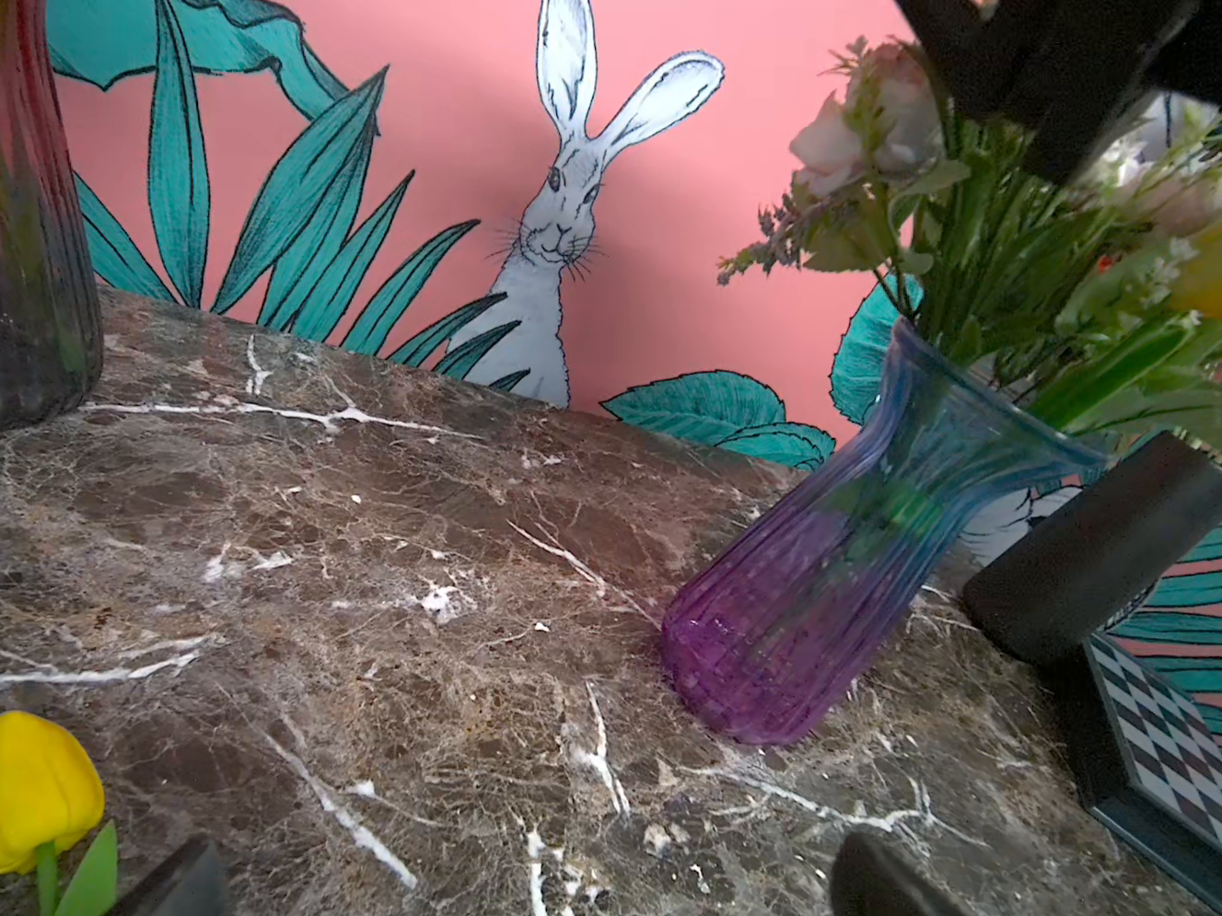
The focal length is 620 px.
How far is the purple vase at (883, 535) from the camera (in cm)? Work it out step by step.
Physical size ≈ 21.0 cm
Edges: (723, 733), (998, 394)
Size in the image = √((998 - 723)² + (733 - 394)²) = 437 px
Distance = focal length · physical size / size in the image = 620 · 21.0 / 437 = 29.8 cm
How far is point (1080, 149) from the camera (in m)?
0.156
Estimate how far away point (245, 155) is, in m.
0.435
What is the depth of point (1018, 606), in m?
0.588
